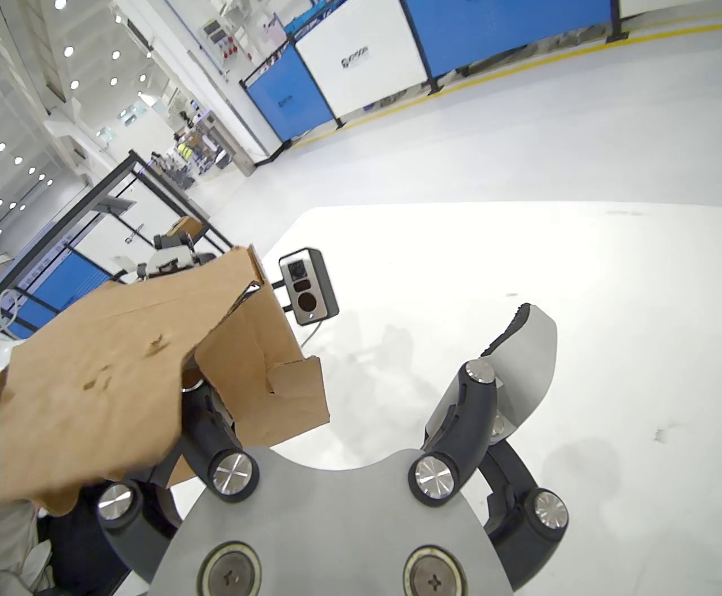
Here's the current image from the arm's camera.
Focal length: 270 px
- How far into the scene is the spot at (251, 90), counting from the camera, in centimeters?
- 353.0 centimeters
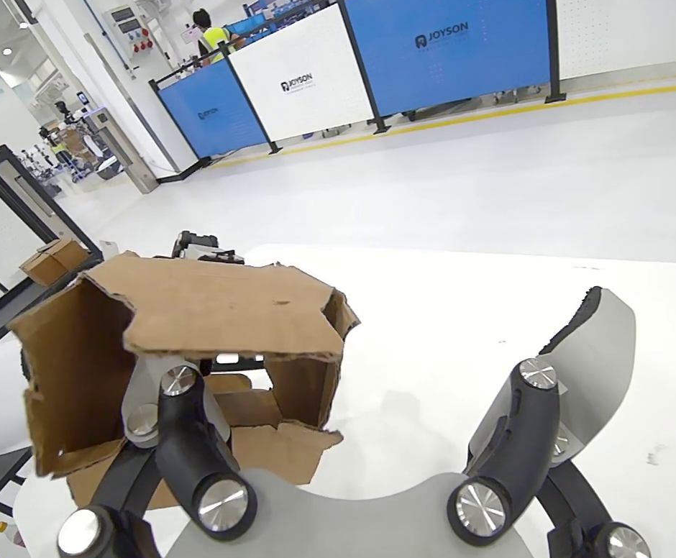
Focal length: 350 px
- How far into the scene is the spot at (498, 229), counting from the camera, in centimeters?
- 151.8 centimeters
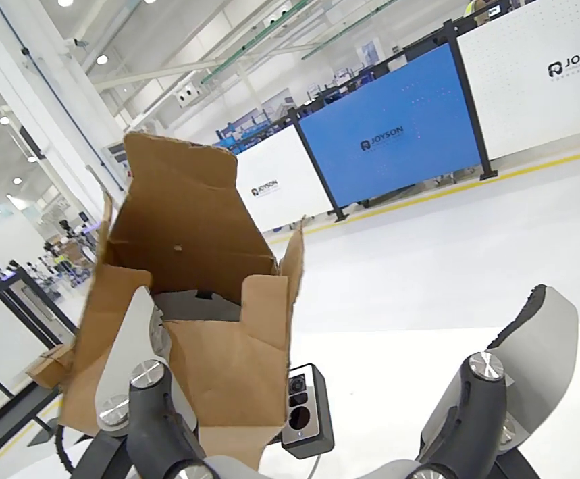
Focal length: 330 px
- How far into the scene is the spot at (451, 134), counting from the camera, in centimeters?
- 247.7 centimeters
